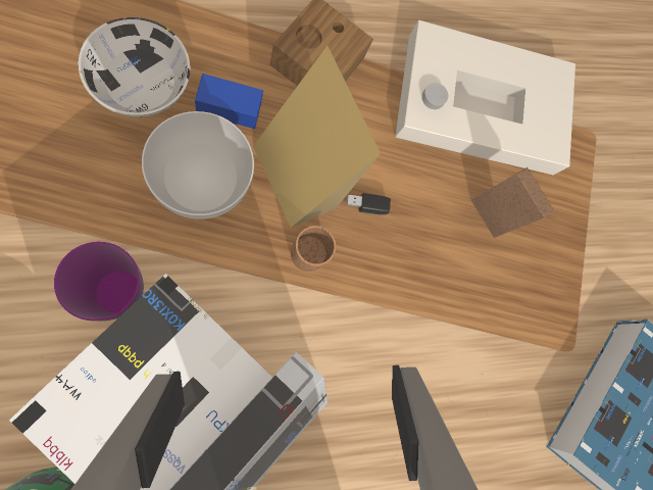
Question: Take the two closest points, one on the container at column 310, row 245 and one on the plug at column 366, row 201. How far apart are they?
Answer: 37 millimeters

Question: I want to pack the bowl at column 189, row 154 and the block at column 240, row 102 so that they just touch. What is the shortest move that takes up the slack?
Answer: 15 millimeters

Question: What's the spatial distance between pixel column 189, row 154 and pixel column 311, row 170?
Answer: 108 millimeters

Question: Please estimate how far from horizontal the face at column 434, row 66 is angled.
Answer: 0 degrees

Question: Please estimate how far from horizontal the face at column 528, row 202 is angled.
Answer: 89 degrees

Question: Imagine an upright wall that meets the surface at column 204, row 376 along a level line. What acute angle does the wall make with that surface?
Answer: 90 degrees

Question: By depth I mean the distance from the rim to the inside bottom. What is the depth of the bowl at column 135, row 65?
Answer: 22 millimeters

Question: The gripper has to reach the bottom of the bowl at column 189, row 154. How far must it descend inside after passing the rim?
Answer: 34 millimeters

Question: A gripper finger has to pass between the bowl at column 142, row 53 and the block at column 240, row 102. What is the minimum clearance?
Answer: 8 millimeters

